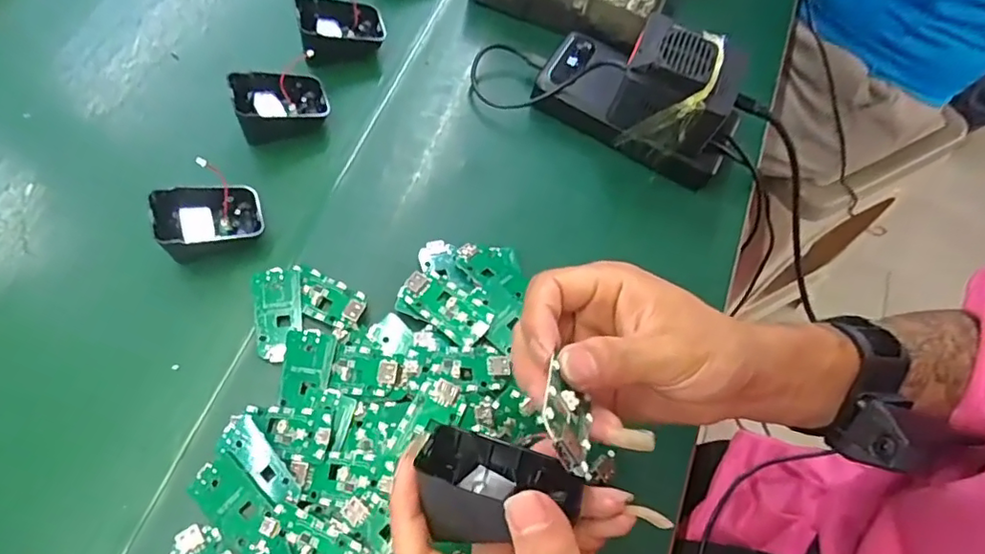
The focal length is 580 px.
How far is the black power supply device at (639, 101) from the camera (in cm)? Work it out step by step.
Edges: (561, 42), (733, 131)
Actual span ≈ 14.5 cm
Apparent span = √((733 − 561)² + (131 − 42)²) = 194 px
Distance from the camera = focal length × actual span / apparent span = 580 × 14.5 / 194 = 43.4 cm
